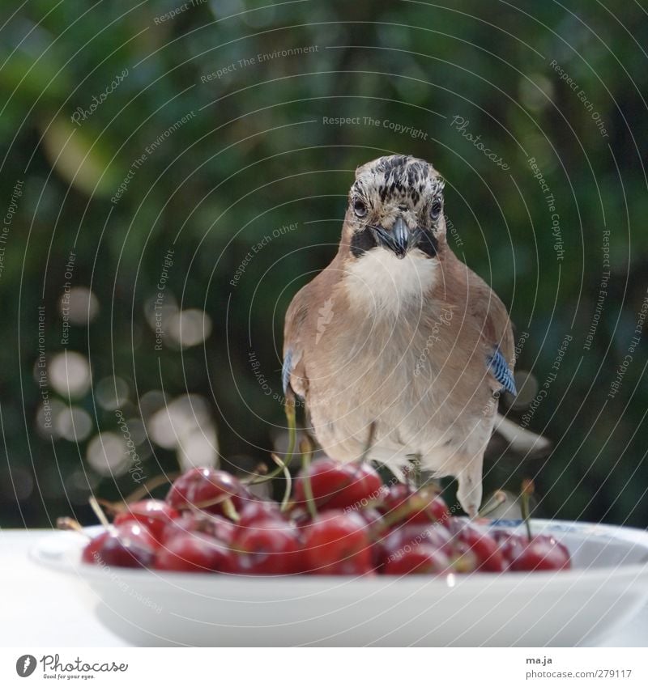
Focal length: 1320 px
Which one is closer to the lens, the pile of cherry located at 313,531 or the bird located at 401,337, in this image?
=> pile of cherry
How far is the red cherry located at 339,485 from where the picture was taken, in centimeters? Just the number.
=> 39.4
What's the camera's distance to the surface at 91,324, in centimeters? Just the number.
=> 56.6
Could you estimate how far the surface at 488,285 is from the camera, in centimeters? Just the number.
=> 54.1
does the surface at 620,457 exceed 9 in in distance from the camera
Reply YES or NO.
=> YES
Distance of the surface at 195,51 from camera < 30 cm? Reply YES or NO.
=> NO
